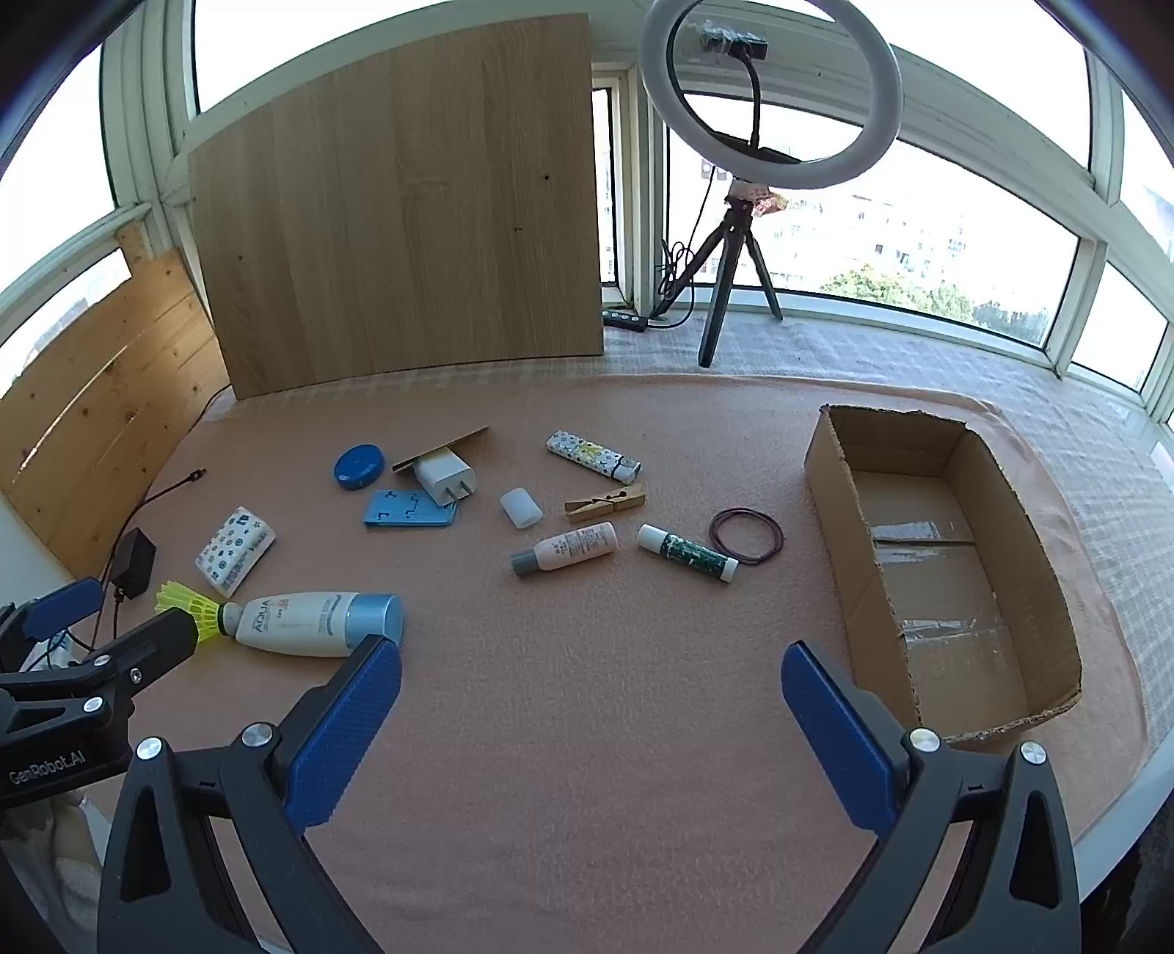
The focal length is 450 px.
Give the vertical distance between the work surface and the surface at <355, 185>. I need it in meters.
0.235 metres.
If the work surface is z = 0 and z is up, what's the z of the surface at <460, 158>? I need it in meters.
0.235 metres.
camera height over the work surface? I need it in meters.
0.253 metres.
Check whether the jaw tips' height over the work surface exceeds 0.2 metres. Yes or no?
No.
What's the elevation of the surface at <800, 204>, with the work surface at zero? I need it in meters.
0.160 metres.
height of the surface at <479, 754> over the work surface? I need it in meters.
0.000 metres.
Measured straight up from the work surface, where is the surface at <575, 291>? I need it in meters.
0.074 metres.
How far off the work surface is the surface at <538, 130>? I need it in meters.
0.254 metres.
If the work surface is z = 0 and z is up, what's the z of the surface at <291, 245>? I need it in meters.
0.189 metres.
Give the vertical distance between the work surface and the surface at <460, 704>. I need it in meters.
0.000 metres.
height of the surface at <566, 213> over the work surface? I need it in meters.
0.160 metres.
